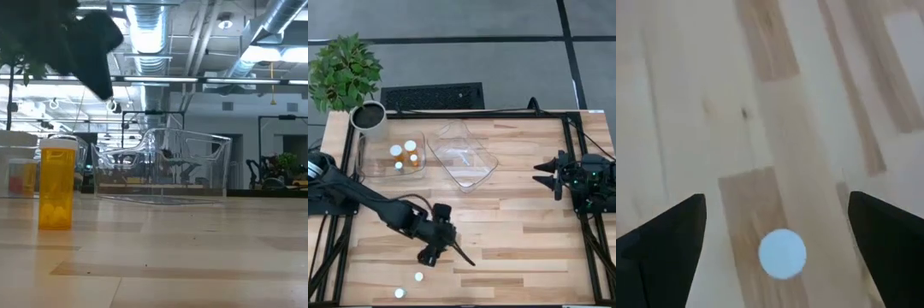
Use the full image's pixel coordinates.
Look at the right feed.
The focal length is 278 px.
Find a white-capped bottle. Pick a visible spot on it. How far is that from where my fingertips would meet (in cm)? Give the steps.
Where the fingertips would meet: pixel (776, 205), depth ≈ 11.0 cm
White-capped bottle: pixel (782, 253), depth ≈ 16.0 cm
Ahead = object depth - fingertip depth = 16.0 - 11.0 = 5.0 cm
Right of the fingertips ≈ 0.8 cm
Down from the fingertips ≈ 3.7 cm
Total distance = √(ahead² + right² + down²) = √(5.0² + 0.8² + 3.7²) = 6.3 cm
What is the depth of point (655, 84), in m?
0.255
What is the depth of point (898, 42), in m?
0.253
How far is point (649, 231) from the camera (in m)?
0.073
